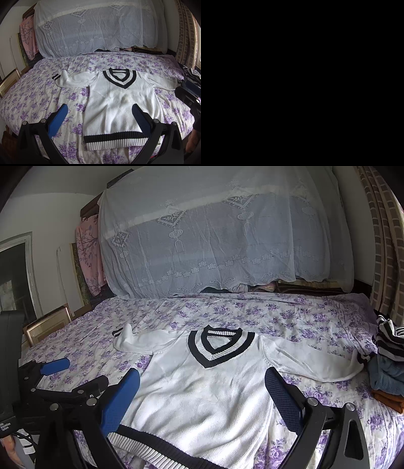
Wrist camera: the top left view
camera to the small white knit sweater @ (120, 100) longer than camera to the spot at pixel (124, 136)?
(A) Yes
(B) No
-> (A) Yes
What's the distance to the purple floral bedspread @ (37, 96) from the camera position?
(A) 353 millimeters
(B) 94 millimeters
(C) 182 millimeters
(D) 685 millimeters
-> (A) 353 millimeters
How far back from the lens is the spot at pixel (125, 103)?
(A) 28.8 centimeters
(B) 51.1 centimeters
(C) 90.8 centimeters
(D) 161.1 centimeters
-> (A) 28.8 centimeters
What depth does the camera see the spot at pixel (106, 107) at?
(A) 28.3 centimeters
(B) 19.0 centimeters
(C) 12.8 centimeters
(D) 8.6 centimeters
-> (A) 28.3 centimeters
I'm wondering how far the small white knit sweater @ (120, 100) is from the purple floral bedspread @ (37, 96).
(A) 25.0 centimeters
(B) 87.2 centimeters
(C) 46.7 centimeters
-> (C) 46.7 centimeters
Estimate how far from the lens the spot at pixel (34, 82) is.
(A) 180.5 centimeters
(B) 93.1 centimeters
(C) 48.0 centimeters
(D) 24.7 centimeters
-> (C) 48.0 centimeters
